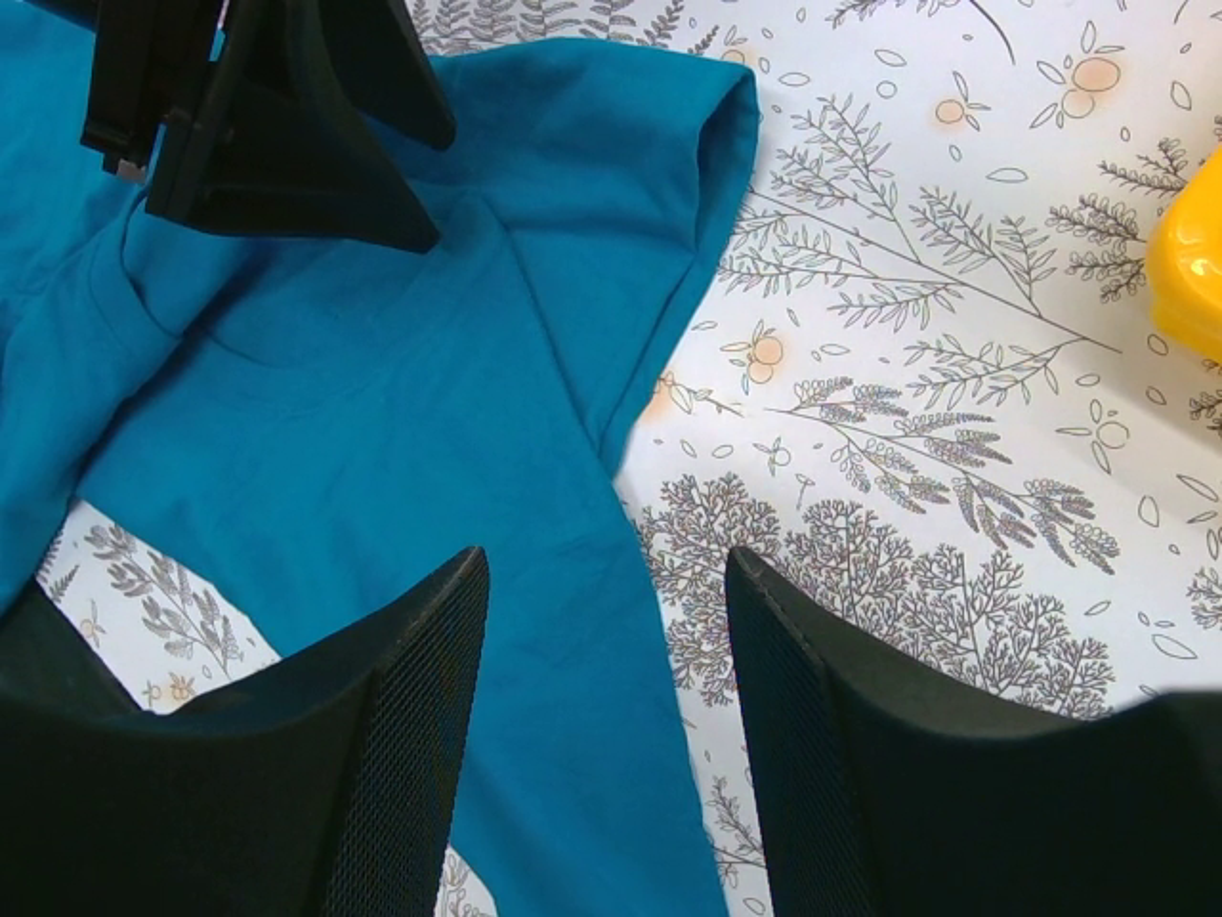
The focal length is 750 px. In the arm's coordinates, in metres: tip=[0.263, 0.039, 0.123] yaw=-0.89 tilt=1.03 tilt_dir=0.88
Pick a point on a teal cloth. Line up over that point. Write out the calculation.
Teal cloth: at (312, 419)
Going straight down, the gripper lands at: (712, 564)
Error right in the image ≈ -0.165 m
Error up in the image ≈ 0.058 m
Image right, in the arm's axes = (cos(yaw), sin(yaw)) = (cos(-0.89), sin(-0.89)) = (0.629, -0.777)
Image up, in the arm's axes = (-sin(yaw), cos(yaw)) = (0.777, 0.629)
Move = error right × image right + error up × image up = -0.165 × (0.629, -0.777) + 0.058 × (0.777, 0.629) = (-0.059, 0.165) m
New position = tip + move = (0.263, 0.039) + (-0.059, 0.165) = (0.204, 0.204) m
Distance to move = √((-0.059)² + 0.165²) = 0.175 m
Lined up to begin with (within 0.02 m)? 0.175 ≥ 0.02, so no
